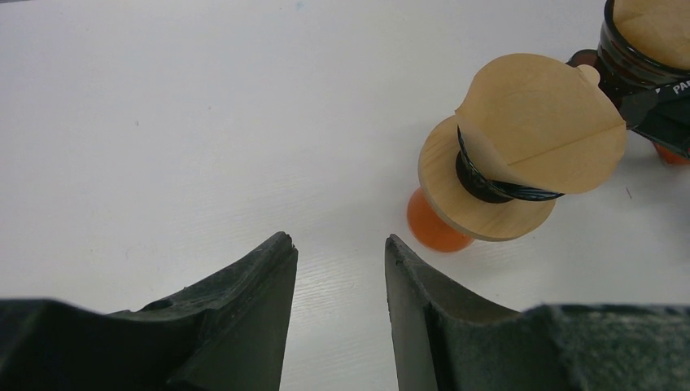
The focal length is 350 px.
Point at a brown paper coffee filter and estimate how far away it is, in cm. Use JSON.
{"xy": [542, 124], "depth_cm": 22.5}
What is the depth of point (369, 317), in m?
0.383
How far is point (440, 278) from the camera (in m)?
0.095
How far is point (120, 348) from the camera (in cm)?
4.4
